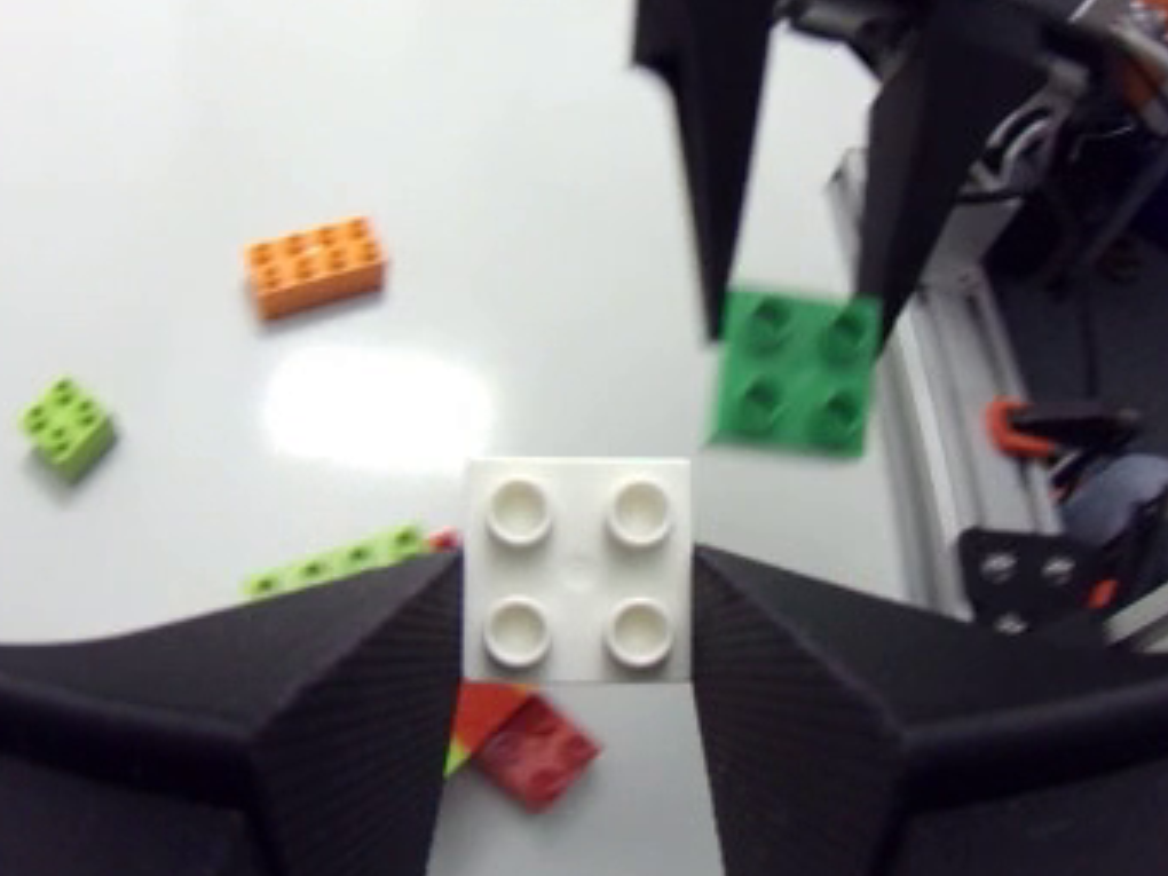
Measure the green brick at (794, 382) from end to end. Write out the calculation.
True size ≈ 3.0 cm
Edges: (786, 450), (805, 297)
Size in the image = sqrt((805 - 786)^2 + (450 - 297)^2) = 154 px
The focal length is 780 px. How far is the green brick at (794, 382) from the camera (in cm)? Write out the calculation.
Depth = focal length * true size / size in the image = 780 * 3.0 / 154 = 15.2 cm
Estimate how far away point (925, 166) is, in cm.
14.7
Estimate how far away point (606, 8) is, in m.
0.595
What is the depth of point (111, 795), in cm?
3.7
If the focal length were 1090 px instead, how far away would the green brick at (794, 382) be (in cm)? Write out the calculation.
Depth = focal length * true size / size in the image = 1090 * 3.0 / 154 = 21.2 cm
